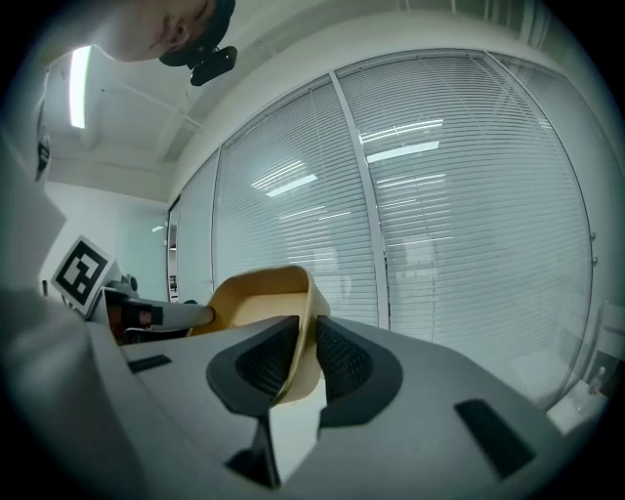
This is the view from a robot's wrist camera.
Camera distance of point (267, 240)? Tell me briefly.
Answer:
Approximately 70.1 centimeters.
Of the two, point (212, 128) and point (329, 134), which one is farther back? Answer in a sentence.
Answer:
Point (212, 128), it's more distant.
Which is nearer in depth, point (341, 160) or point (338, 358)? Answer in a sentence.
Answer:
Point (338, 358) is nearer the lens.
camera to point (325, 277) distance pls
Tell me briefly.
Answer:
54.8 centimeters.
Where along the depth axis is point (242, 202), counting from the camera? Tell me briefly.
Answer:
Roughly 82.0 centimeters.
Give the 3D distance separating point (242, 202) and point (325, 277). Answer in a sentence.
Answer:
They're about 66.7 centimeters apart.
